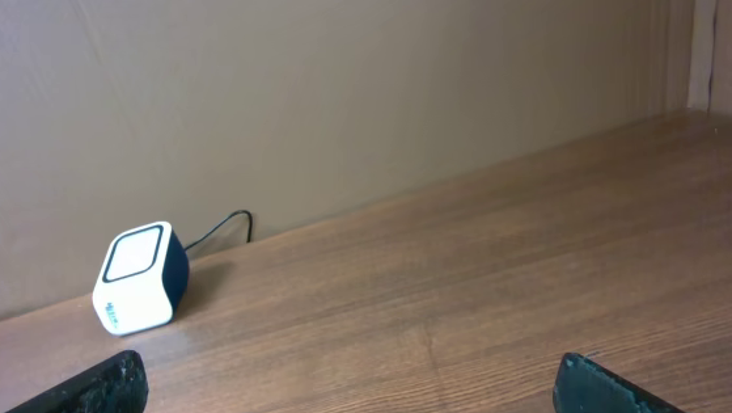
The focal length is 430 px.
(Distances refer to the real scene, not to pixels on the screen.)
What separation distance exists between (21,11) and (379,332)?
556mm

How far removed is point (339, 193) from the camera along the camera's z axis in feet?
2.08

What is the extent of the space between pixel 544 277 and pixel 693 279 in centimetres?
10.9

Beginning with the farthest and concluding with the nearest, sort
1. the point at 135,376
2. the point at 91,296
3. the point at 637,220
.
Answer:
1. the point at 91,296
2. the point at 637,220
3. the point at 135,376

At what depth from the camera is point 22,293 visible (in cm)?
63.8

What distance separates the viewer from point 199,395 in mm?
369

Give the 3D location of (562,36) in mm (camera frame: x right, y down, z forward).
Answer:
(264, -229, 583)

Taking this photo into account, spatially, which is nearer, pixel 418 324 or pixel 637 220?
pixel 418 324

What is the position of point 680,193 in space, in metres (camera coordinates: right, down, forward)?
(0.327, -0.013, 0.451)

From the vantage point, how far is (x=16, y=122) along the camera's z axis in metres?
0.54

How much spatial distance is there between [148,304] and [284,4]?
0.40 m

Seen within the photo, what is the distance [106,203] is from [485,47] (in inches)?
22.59

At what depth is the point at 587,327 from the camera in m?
0.33

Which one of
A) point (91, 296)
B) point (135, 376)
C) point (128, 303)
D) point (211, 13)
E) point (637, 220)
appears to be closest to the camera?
point (135, 376)

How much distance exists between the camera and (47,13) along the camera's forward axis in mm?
496

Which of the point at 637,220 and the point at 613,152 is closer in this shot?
the point at 637,220

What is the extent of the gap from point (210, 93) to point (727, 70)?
0.69 m

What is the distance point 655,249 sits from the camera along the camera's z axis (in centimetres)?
38.3

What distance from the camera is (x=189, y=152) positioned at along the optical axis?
584mm

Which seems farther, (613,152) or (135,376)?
(613,152)

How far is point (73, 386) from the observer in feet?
0.23

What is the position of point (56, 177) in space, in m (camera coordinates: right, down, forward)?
(-0.433, -0.040, 0.575)

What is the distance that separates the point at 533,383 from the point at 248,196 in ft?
1.50
